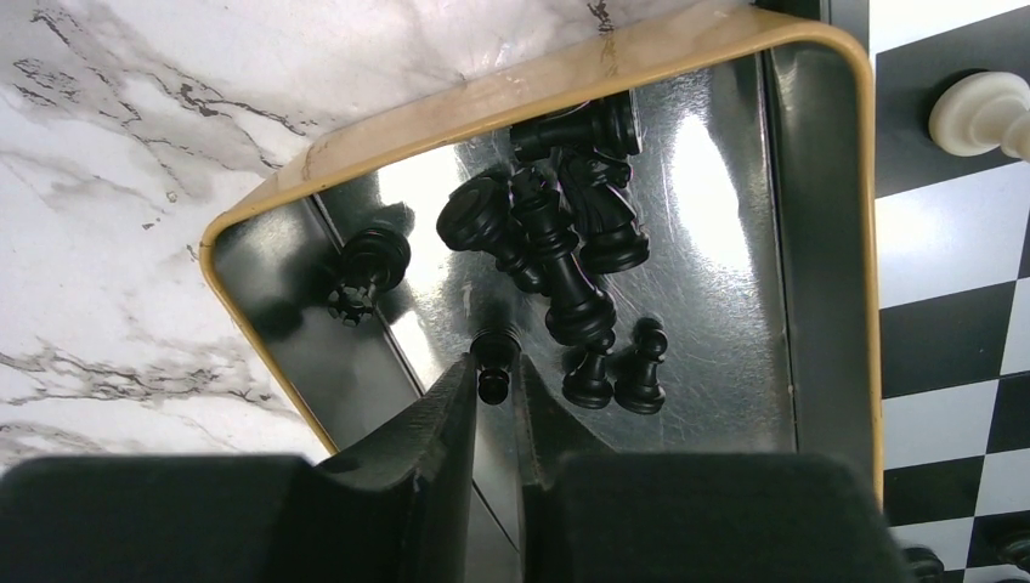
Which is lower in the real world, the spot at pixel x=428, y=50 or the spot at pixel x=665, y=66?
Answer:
The spot at pixel x=428, y=50 is lower.
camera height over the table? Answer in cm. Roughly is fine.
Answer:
The camera is at 13 cm.
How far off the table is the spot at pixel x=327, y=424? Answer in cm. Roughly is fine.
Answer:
It's 5 cm up.
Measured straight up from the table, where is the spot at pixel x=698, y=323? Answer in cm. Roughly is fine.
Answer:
Its height is 0 cm.
